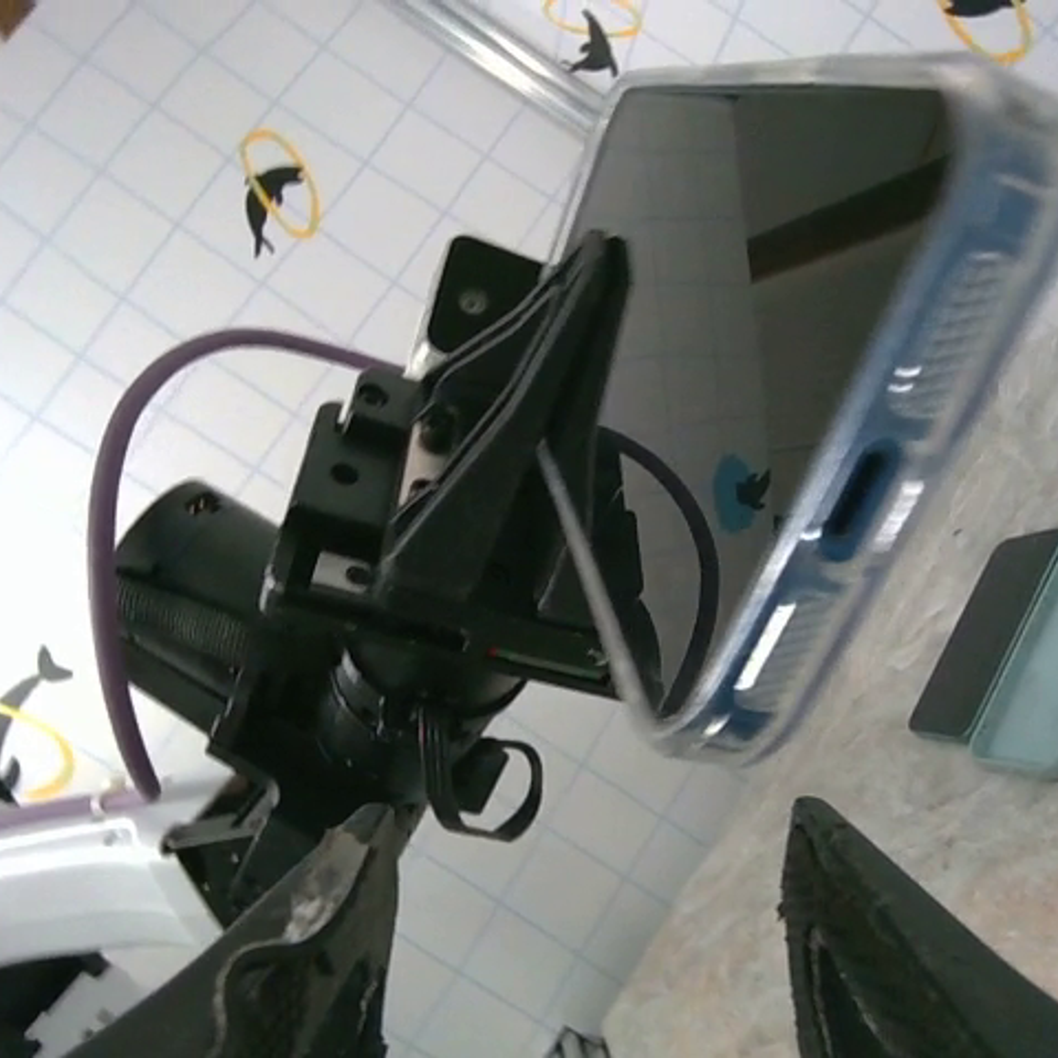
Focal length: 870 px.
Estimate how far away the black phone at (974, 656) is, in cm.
55.8
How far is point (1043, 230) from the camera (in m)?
0.068
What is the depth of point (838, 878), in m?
0.074
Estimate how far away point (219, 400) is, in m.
0.791
